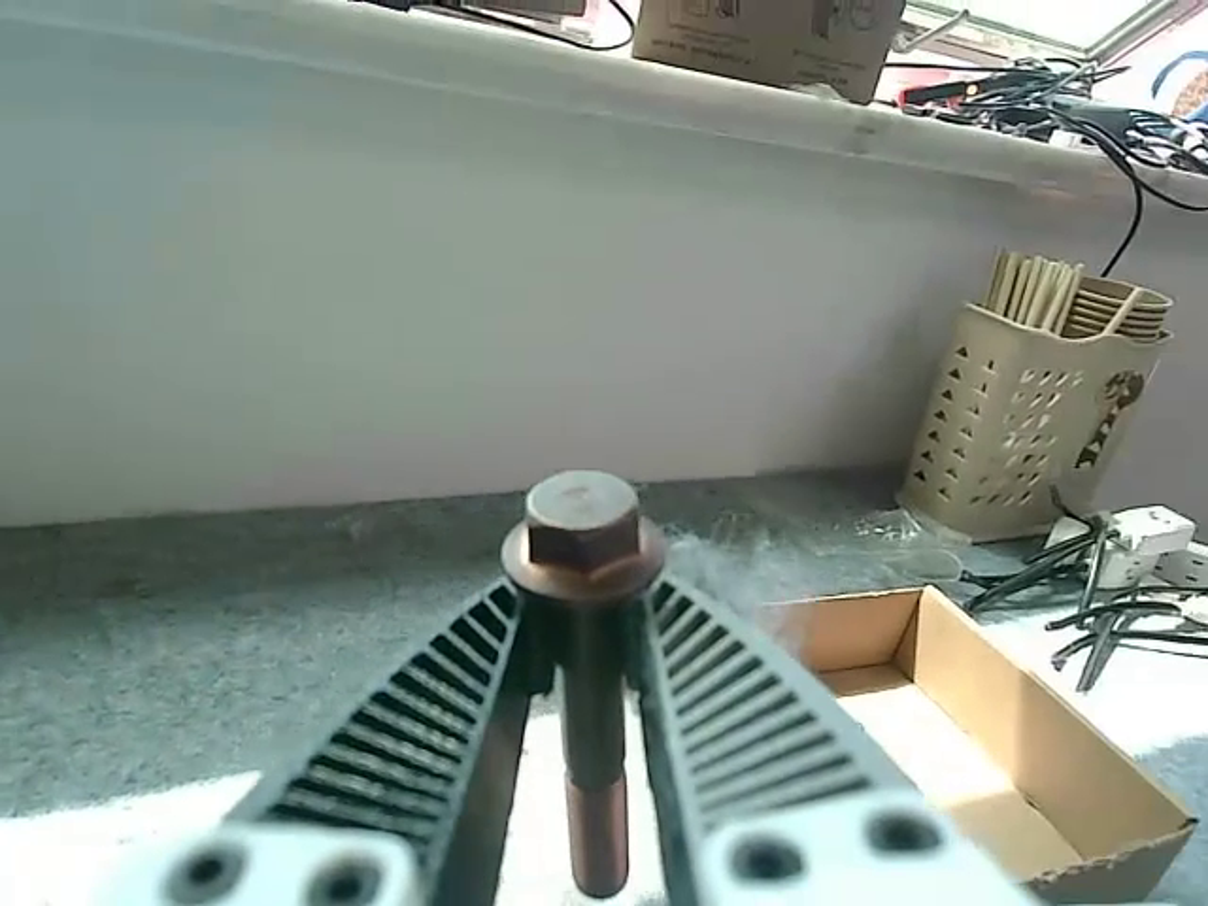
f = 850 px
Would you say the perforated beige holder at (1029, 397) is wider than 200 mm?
no
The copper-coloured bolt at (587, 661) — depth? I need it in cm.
roughly 11.4 cm
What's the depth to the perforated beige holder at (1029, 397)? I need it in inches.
roughly 21.4 in
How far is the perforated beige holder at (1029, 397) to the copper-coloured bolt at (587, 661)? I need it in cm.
roughly 51.4 cm
